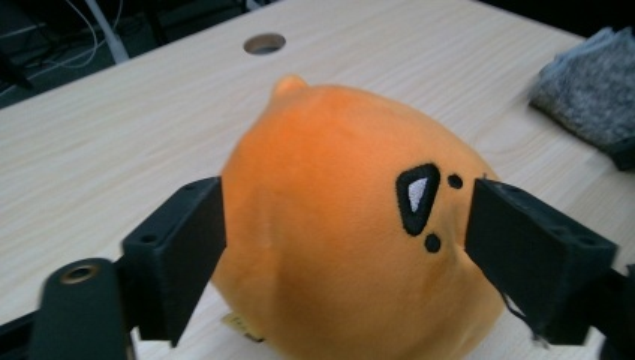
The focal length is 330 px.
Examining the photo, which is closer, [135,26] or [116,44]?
[116,44]

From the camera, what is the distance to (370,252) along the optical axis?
9.3cm

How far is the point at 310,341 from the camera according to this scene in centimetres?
10.0

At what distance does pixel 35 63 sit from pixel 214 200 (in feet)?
7.00

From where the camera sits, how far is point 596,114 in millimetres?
239

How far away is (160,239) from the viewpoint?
6.3 cm

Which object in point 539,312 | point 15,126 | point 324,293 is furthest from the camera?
point 15,126

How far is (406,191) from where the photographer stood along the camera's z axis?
0.314 ft

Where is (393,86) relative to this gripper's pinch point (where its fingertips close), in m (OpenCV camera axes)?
(0.062, -0.097, 0.196)

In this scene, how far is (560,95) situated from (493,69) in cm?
8.2

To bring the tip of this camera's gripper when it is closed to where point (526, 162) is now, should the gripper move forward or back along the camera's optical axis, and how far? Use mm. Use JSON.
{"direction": "forward", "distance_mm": 127}

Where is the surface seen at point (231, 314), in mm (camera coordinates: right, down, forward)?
(-49, 76, 185)

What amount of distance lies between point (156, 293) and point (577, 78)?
12.69 inches

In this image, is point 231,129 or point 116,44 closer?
point 231,129

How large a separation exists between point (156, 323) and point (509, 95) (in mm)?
323

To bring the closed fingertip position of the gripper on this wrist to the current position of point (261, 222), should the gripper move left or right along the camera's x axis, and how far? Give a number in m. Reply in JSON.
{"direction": "left", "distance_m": 0.027}

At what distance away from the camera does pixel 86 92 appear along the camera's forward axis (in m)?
0.34

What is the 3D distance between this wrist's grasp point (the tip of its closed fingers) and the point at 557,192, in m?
0.19

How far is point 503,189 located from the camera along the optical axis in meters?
0.09

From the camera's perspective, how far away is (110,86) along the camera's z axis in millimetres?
347

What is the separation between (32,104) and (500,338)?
0.46 metres

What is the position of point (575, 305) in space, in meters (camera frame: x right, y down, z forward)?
(0.051, 0.025, 0.064)

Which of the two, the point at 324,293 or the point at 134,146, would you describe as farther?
the point at 134,146

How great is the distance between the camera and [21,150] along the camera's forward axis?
0.29 meters

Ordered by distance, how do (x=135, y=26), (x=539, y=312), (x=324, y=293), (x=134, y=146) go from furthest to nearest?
(x=135, y=26) → (x=134, y=146) → (x=324, y=293) → (x=539, y=312)

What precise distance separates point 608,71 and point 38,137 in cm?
49.7

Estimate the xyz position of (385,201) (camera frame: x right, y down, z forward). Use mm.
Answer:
(20, 6, 94)
